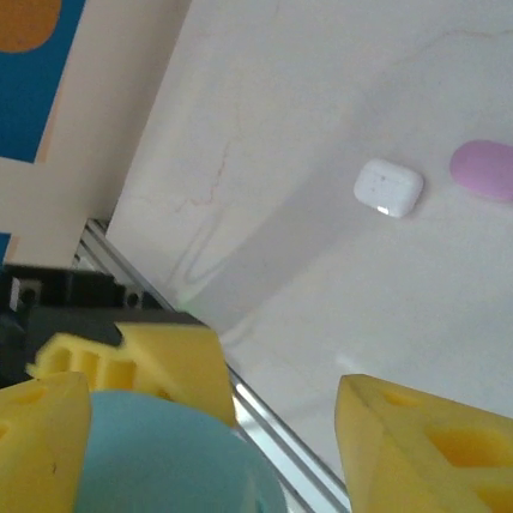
Suppose a robot must pull the white rounded-square plastic case @ [388, 188], not push it, so it ends up further off-centre in the image. Which side of the white rounded-square plastic case @ [388, 188] should the gripper hold, left or right?
A) left
B) right

B

If the pink oval case @ [494, 170] had to be moved to sit on the centre marker, should it go right or left?
A) left
B) right

A

